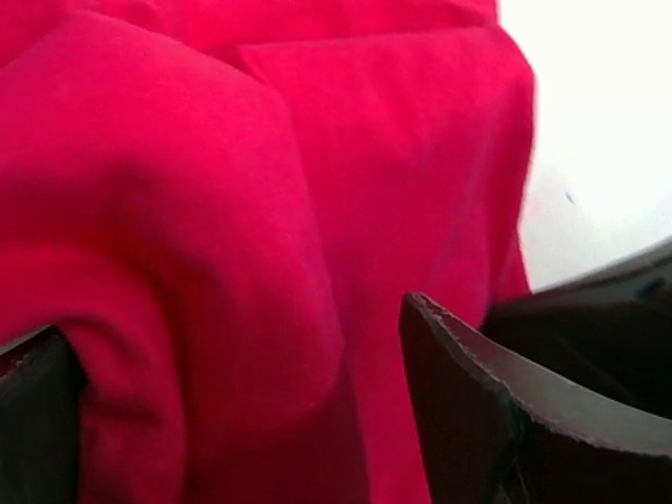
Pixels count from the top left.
> Is the red cloth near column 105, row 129 on the gripper's right or left side? Use a full sentence.
For alignment with the red cloth, the direction of travel is left.
> Estimate the distance from the camera to the red cloth. Use a full sentence.
The red cloth lies at roughly 4.5 inches from the camera.
